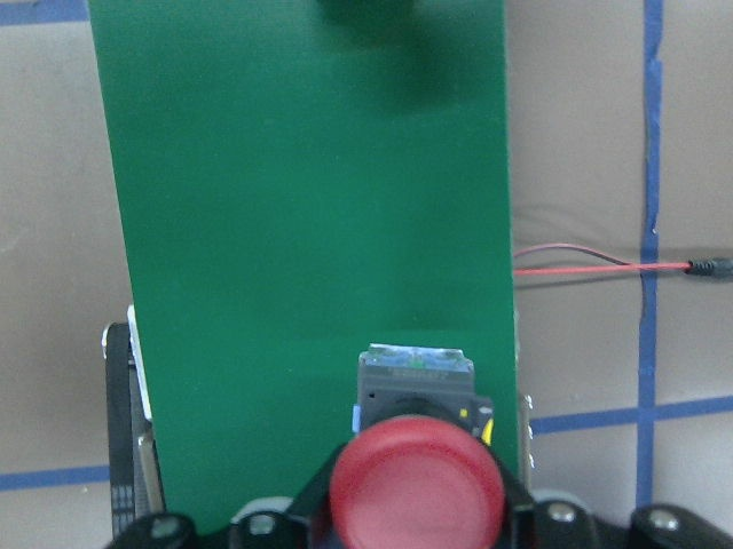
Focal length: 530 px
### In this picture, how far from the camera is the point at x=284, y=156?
Approx. 0.201 m

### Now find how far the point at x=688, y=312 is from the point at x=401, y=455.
Approx. 0.241 m

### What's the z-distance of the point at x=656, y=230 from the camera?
Approx. 0.289 m

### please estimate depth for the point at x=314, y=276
Approx. 0.209 m

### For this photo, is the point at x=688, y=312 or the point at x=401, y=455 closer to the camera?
The point at x=401, y=455

